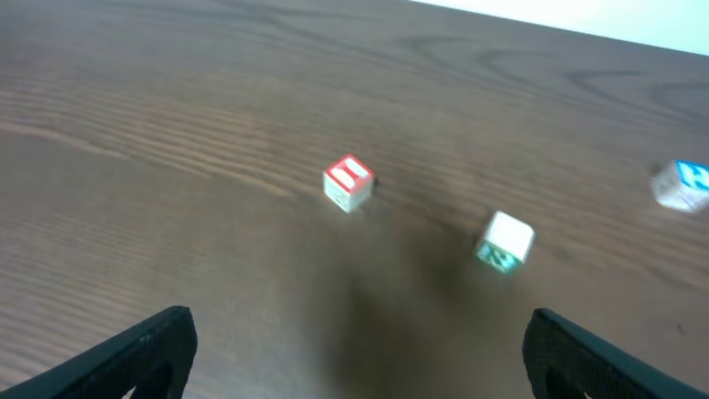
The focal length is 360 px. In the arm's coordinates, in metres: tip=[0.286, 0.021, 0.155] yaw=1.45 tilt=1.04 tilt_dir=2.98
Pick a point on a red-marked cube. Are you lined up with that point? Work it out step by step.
Red-marked cube: at (348, 176)
Where the gripper would land, going straight down: (336, 392)
Gap right in the picture ≈ 0.002 m
Gap up in the picture ≈ 0.151 m
Picture right, in the arm's axes = (cos(yaw), sin(yaw)) = (cos(1.45), sin(1.45)) = (0.121, 0.993)
Picture up, in the arm's axes = (-sin(yaw), cos(yaw)) = (-0.993, 0.121)
Move = gap right × picture right + gap up × picture up = 0.002 × (0.121, 0.993) + 0.151 × (-0.993, 0.121) = (-0.150, 0.020) m
Goal = tip + move = (0.286, 0.021) + (-0.150, 0.020) = (0.136, 0.041) m
Distance to move = √((-0.150)² + 0.020²) = 0.151 m
Lined up (within 0.02 m)? 0.151 ≥ 0.02, so no
